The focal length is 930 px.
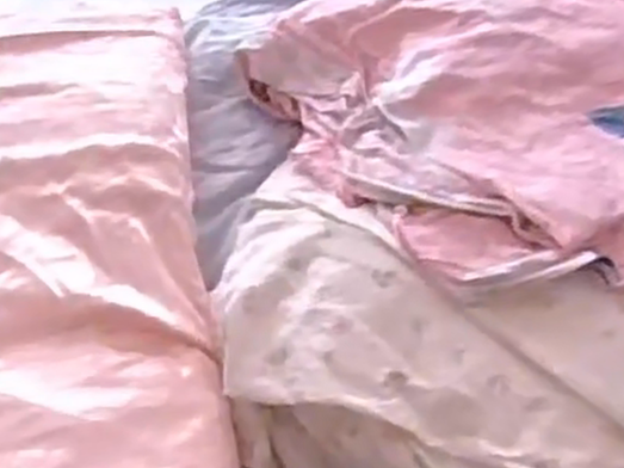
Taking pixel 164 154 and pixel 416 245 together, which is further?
pixel 164 154

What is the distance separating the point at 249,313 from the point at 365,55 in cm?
26.6

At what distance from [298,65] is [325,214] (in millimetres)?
179

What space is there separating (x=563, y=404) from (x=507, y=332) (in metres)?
0.051

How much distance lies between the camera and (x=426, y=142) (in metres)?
0.671

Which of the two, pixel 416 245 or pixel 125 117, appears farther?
pixel 125 117

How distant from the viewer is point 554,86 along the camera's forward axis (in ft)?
2.327

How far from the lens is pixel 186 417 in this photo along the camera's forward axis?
1.963 ft

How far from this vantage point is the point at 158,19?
82.0 cm

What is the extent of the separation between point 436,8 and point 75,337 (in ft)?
1.260

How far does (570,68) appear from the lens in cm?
71.9

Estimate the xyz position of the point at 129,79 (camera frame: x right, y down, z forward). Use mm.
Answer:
(-148, -125, 740)

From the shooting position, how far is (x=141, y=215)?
0.670m

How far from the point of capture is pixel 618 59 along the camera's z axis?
0.730 m

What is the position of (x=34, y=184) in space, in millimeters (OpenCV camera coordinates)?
(-206, -37, 673)

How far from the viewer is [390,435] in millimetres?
559

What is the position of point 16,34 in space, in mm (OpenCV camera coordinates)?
(-256, -173, 784)

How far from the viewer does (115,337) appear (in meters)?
0.616

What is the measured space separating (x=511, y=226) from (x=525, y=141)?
3.12 inches

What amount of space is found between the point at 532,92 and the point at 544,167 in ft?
0.279
